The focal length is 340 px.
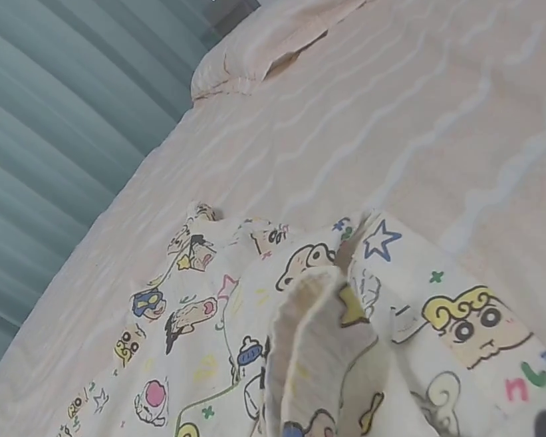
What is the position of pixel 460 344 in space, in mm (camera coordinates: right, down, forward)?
(79, 48, 125)

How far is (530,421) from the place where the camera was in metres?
0.083

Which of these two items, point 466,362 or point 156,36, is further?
point 156,36

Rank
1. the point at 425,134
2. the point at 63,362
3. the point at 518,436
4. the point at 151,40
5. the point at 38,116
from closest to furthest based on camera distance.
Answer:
the point at 518,436 → the point at 425,134 → the point at 63,362 → the point at 38,116 → the point at 151,40

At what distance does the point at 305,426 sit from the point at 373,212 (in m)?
0.142

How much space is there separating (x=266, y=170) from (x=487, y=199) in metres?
0.251

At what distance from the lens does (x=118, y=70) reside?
1.430m

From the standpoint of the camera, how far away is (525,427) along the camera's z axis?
0.083m

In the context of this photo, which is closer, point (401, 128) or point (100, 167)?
point (401, 128)

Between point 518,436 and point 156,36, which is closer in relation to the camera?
point 518,436

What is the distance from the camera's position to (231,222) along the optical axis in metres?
0.335

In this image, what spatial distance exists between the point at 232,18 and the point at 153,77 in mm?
412

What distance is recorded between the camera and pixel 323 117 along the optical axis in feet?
1.305

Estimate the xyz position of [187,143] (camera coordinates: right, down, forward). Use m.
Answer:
(-0.201, -0.185, 0.840)

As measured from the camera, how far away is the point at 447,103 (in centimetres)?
26.8

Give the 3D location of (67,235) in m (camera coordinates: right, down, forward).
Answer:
(-0.935, 0.032, 1.456)

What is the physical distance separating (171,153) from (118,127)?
73.5cm

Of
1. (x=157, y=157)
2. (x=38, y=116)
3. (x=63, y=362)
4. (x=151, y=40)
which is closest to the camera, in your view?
(x=63, y=362)

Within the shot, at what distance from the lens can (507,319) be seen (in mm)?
117

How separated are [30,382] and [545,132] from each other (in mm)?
855

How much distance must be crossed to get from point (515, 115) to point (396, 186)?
9.6cm

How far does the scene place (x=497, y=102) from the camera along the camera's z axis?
0.755ft

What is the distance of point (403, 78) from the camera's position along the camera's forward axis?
348mm
